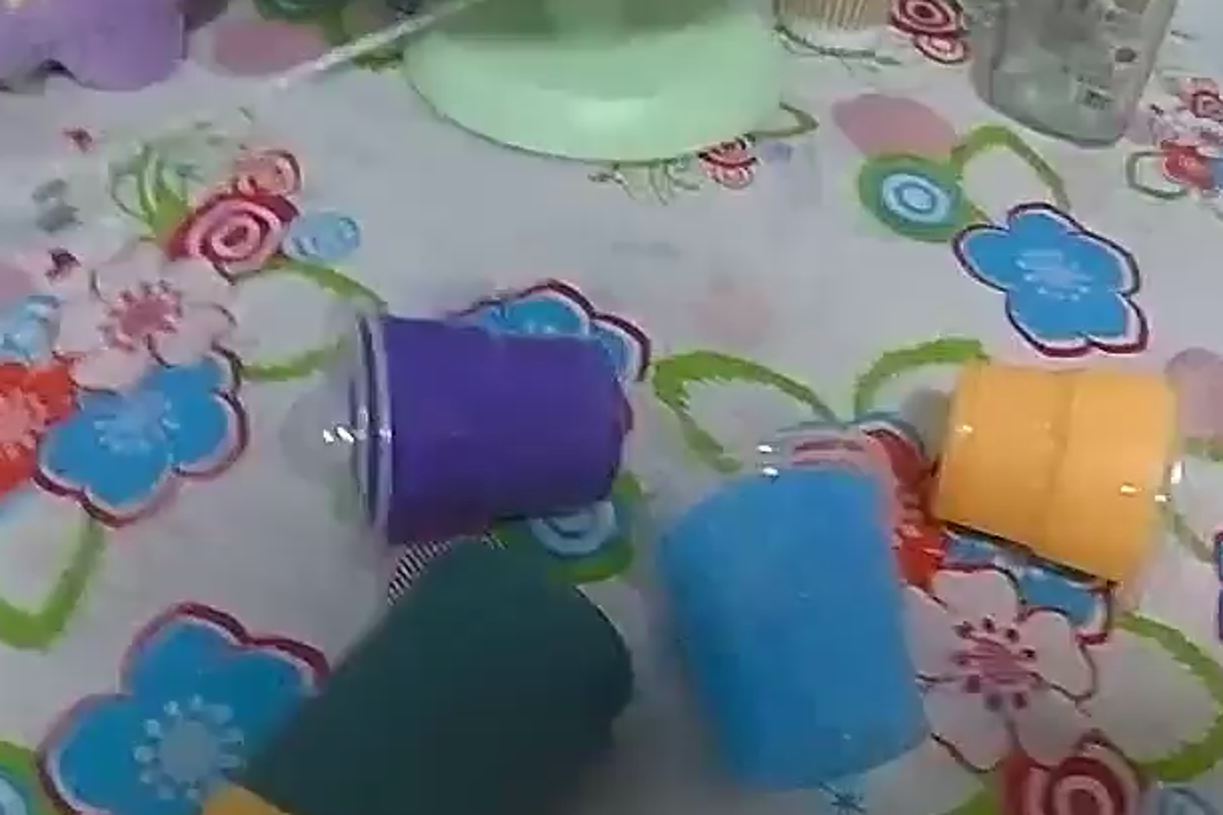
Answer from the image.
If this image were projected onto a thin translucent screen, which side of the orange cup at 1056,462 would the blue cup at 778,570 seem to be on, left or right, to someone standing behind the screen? right
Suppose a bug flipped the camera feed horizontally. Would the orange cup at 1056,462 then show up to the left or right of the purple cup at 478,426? left
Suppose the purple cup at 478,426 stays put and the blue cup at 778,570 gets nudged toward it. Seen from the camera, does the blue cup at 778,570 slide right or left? left
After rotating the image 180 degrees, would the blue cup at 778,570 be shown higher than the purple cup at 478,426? yes
